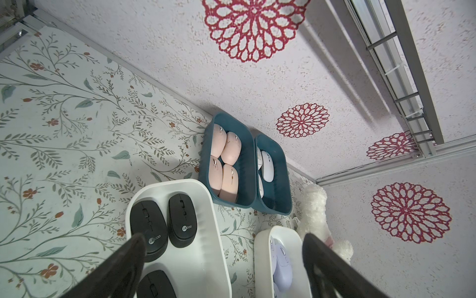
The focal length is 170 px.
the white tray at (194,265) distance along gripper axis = 141 mm
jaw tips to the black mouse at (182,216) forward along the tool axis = 181 mm
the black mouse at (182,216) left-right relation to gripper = Left
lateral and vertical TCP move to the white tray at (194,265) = Left by 66 mm and down by 268 mm
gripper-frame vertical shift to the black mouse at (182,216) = Down by 182 mm
